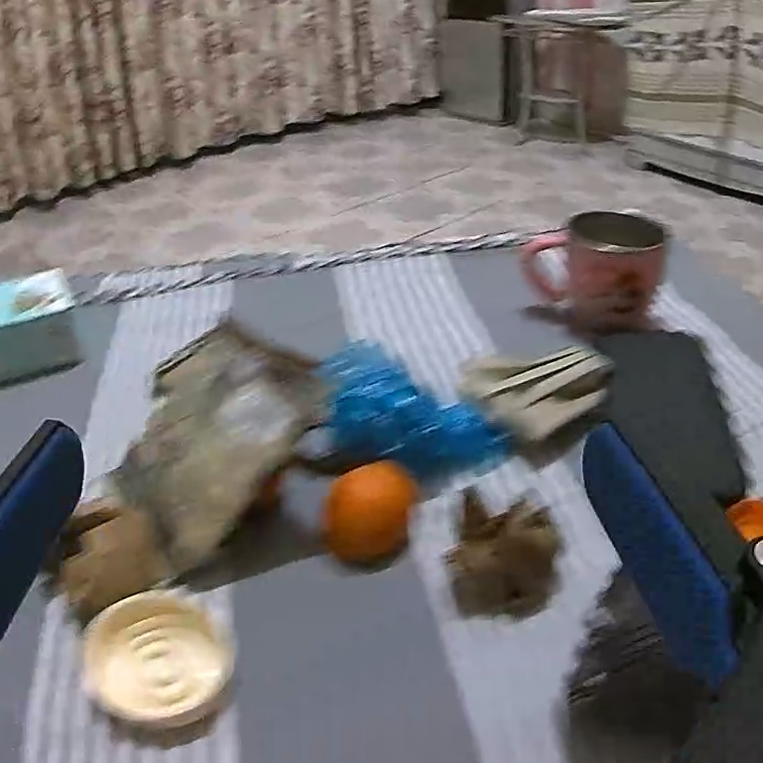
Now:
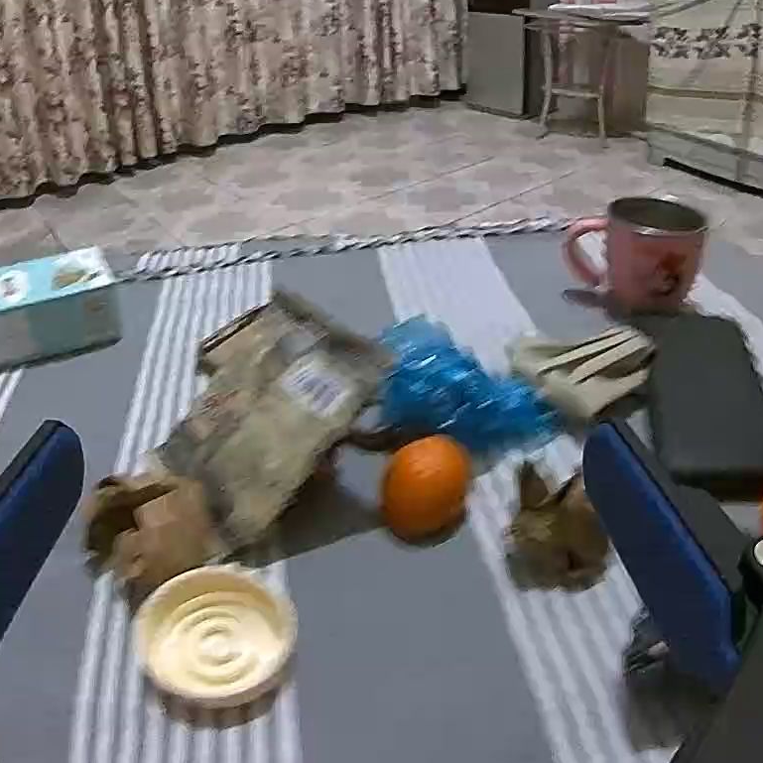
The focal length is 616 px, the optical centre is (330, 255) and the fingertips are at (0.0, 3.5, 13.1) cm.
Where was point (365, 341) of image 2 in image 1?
[309, 367]
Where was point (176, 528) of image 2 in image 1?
[121, 553]
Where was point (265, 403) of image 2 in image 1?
[209, 430]
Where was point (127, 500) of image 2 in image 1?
[75, 526]
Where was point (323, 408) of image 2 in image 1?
[263, 435]
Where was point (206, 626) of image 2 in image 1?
[148, 649]
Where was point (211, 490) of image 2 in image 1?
[156, 516]
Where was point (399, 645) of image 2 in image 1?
[338, 671]
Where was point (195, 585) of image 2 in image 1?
[139, 610]
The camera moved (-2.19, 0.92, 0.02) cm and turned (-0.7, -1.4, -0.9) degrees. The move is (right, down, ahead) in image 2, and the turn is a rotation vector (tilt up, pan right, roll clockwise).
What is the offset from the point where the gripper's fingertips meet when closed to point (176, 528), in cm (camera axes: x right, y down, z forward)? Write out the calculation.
In image 1: (121, 553)
Lens distortion: too large to triangulate
Depth ≈ 23.8 cm
Right of the camera ≈ -6.6 cm
Down from the camera ≈ 11.6 cm
Offset = (right, down, depth) − fingertips = (-6.6, 11.6, 23.8) − (0.0, 3.5, 13.1) = (-6.6, 8.1, 10.7) cm
If I closed now, would that point be between the fingertips? no
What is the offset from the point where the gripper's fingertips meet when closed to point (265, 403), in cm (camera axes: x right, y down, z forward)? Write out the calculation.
In image 1: (209, 430)
Lens distortion: too large to triangulate
Depth ≈ 28.2 cm
Right of the camera ≈ -3.0 cm
Down from the camera ≈ 7.0 cm
Offset = (right, down, depth) − fingertips = (-3.0, 7.0, 28.2) − (0.0, 3.5, 13.1) = (-3.0, 3.5, 15.1) cm
If I closed now, would that point be between the fingertips? no
